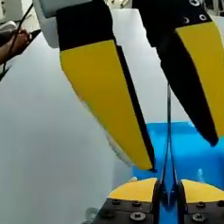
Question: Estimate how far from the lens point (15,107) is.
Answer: 30.1 cm

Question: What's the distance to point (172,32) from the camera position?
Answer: 7.5 cm

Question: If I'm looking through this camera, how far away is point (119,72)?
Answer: 7.1 cm

